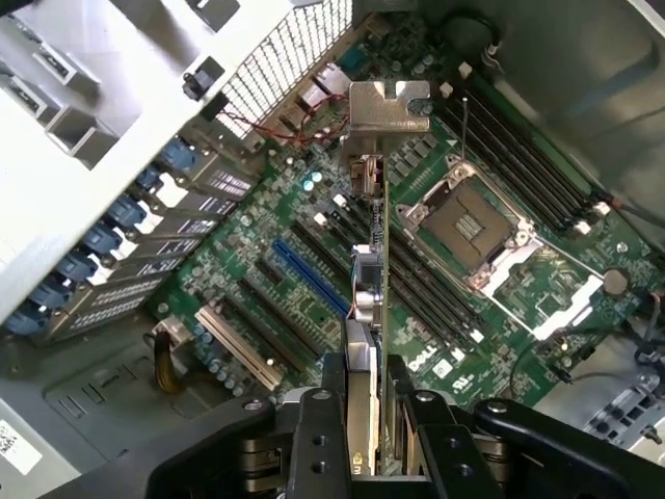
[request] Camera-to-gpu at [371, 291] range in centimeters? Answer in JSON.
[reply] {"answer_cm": 15.4}
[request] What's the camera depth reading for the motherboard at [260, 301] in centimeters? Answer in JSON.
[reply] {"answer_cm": 32.9}
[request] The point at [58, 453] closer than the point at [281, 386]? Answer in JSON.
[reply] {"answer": true}
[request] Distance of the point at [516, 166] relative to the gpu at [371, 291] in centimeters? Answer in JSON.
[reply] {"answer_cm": 22.6}
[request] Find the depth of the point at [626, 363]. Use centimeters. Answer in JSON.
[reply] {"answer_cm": 33.6}
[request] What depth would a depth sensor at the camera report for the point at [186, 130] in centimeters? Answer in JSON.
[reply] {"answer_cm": 21.0}
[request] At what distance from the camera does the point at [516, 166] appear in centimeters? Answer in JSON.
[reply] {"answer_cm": 31.9}
